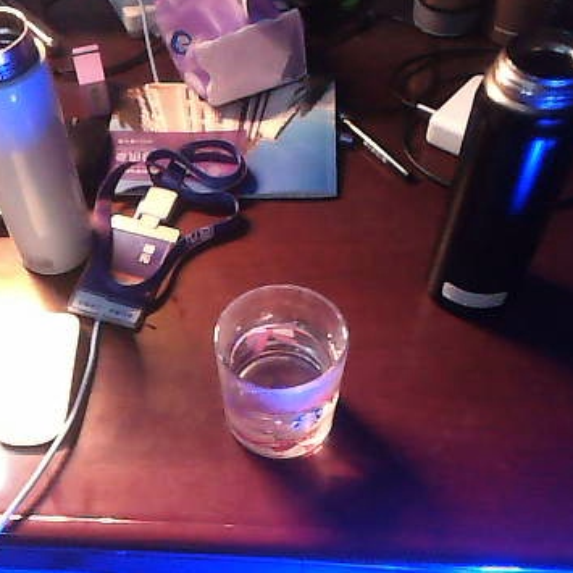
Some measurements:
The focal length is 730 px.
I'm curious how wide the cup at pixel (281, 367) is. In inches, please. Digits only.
2.9
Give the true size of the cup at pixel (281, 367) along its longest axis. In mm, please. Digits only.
115
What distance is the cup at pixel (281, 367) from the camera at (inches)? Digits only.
18.4
